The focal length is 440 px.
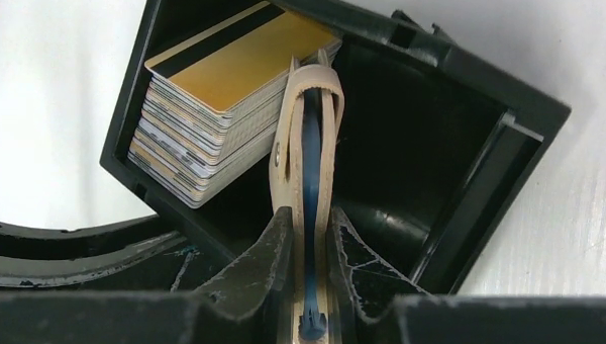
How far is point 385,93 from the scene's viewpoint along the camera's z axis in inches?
8.99

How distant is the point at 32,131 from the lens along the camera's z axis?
1.296 feet

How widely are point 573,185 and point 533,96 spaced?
5.9 centimetres

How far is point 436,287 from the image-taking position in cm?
19.5

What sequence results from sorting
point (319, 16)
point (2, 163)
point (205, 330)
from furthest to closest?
point (2, 163) > point (319, 16) > point (205, 330)

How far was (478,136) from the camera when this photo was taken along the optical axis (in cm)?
20.8

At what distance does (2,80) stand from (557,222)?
468 mm

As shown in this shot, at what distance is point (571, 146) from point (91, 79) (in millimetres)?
334

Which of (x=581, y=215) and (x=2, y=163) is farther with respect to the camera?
(x=2, y=163)

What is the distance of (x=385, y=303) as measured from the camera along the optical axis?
7.2 centimetres

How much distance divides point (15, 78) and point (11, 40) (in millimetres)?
35

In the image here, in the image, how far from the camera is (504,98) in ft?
0.51

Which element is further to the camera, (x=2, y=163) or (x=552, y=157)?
(x=2, y=163)

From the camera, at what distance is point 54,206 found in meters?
0.39

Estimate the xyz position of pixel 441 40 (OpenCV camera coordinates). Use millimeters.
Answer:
(48, -45, 149)

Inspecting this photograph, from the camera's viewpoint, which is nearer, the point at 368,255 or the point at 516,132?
the point at 368,255

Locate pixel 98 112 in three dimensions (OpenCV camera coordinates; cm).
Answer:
(-16.1, -4.7, 34.7)

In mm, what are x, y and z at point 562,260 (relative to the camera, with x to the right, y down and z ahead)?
(116, 40, 192)

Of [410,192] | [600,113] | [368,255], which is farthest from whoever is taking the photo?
[410,192]

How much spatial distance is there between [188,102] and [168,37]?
0.129 ft

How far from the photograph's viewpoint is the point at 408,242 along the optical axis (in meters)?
0.23

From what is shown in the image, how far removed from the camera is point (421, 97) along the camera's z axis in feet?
0.72

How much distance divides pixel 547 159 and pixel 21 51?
0.43m
